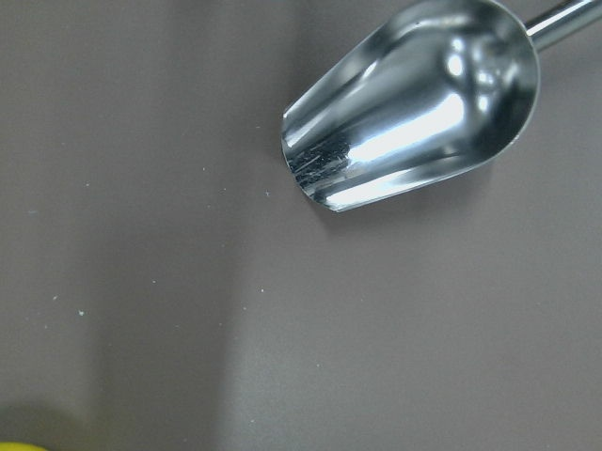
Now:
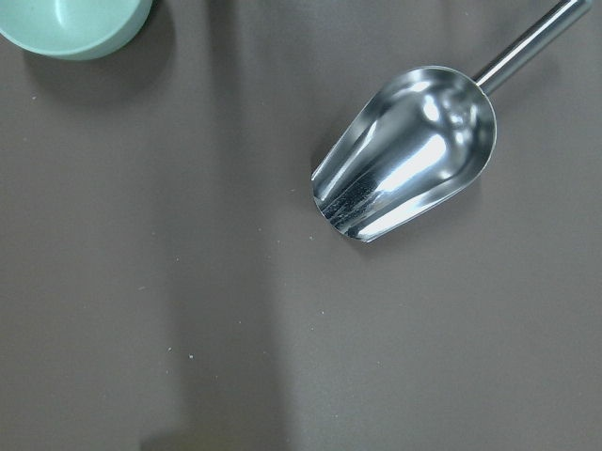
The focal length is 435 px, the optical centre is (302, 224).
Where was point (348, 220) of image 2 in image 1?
[317, 180]
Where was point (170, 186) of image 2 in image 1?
[97, 88]
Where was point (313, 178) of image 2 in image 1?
[286, 115]
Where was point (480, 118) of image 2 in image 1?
[518, 82]
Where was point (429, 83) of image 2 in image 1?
[462, 20]
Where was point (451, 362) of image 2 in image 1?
[406, 382]
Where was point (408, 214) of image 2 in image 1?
[396, 189]
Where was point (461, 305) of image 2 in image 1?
[434, 316]
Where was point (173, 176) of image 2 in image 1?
[104, 75]
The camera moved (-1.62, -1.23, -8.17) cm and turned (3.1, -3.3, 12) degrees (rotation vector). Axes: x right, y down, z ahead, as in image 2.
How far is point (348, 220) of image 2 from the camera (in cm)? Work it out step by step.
Same point in image 1: (317, 180)
Lens distortion: small
With the camera's turn undone = (317, 180) rotated by (-3.1, 3.3, -12) degrees = (335, 199)
Parallax in y = 199 - 220 = -21 px
Pixels from centre = 199 - 224 = -25 px
Depth = (focal length × move down - pixels from centre × move ahead) / parallax = (435 × (-1.23) - (-25) × (-8.17)) / (-21) = (-535.05 - 204.25) / (-21) = -739.3 / (-21) = 35.2 cm
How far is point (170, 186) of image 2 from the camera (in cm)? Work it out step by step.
Same point in image 1: (97, 88)
Lens distortion: small
With the camera's turn undone = (97, 88) rotated by (-3.1, 3.3, -12) degrees = (109, 157)
Parallax in x = 109 - 170 = -61 px
Pixels from centre = 109 - 302 = -193 px
Depth = (focal length × move right - pixels from centre × move ahead) / parallax = (435 × (-1.62) - (-193) × (-8.17)) / (-61) = (-704.7 - 1576.81) / (-61) = -2281.51 / (-61) = 37.4 cm
